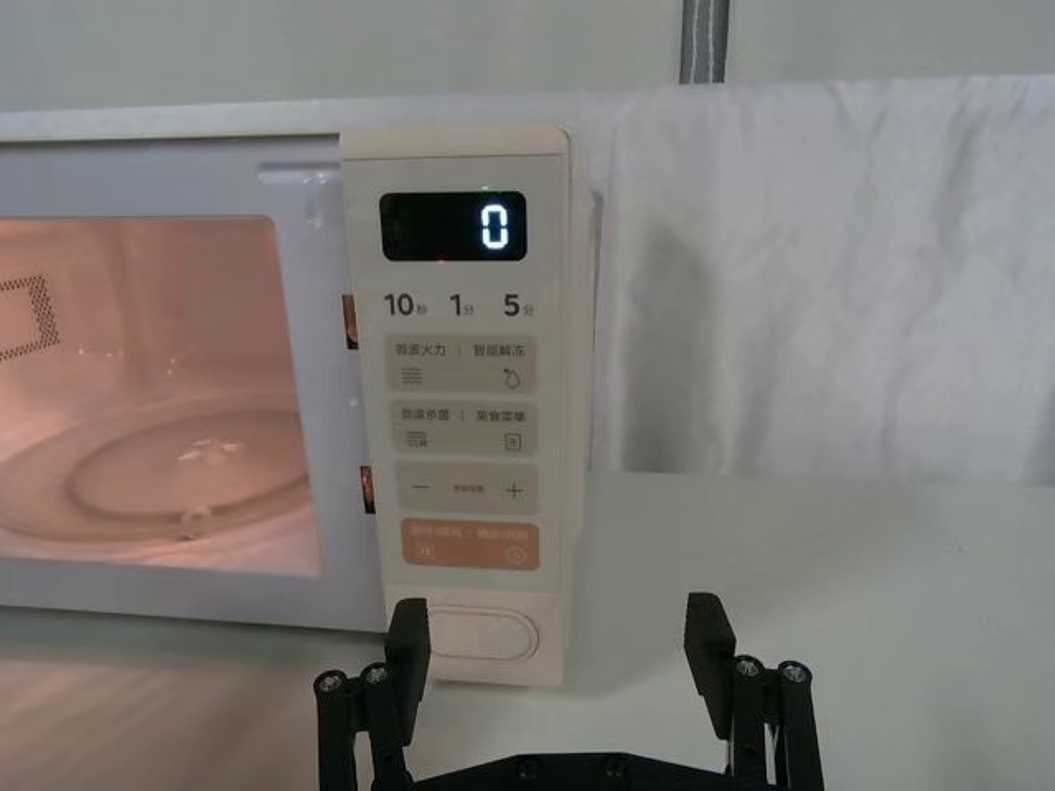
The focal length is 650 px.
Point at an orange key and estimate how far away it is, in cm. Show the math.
Location: (470, 546)
Edges: (402, 541), (538, 547)
Apparent span = sqrt((538 - 402)^2 + (547 - 541)^2) = 136 px
Actual span: about 5.8 cm
Distance = focal length * actual span / apparent span = 650 * 5.8 / 136 = 27.7 cm
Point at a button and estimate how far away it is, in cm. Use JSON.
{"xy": [480, 636], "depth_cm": 29.1}
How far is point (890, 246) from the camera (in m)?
0.535
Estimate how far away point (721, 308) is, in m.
0.568
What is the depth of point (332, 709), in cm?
14.2
